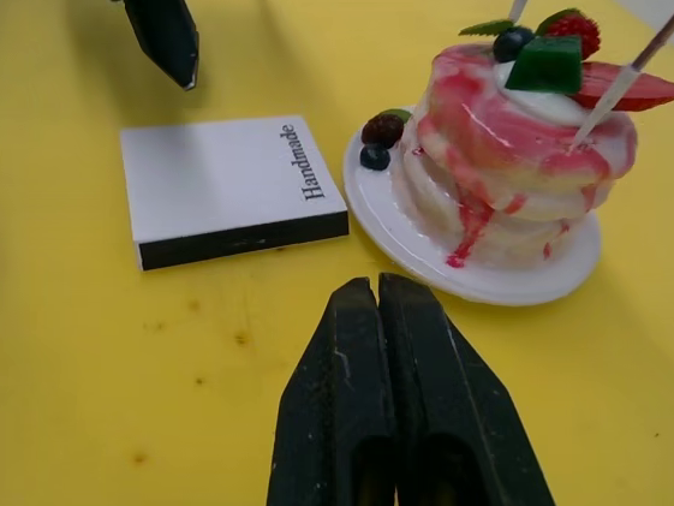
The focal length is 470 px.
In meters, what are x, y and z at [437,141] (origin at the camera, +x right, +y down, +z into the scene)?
(0.037, -0.041, 0.172)

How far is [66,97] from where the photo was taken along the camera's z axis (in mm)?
232

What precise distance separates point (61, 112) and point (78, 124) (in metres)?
0.01

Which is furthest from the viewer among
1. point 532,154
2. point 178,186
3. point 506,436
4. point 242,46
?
point 242,46

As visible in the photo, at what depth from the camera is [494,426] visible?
2.44 inches

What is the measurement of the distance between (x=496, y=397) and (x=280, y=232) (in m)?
0.14

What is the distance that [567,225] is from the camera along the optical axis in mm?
174

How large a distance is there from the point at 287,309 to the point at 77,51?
7.69 inches

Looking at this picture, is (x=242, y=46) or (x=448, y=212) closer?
(x=448, y=212)

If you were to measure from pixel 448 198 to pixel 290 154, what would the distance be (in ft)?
0.26

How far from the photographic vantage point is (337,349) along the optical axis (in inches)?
2.76

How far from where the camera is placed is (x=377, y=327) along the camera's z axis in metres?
0.07

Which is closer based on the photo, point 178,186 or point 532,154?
point 532,154

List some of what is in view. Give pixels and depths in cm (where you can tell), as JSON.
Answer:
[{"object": "tan candle", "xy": [648, 47]}, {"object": "cake", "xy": [517, 152], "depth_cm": 15.2}]

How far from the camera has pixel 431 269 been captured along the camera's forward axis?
0.19 meters

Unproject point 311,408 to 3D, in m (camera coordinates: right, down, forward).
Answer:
(-0.003, 0.021, 0.065)

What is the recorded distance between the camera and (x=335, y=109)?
10.24 inches

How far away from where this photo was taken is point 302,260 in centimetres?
19.9
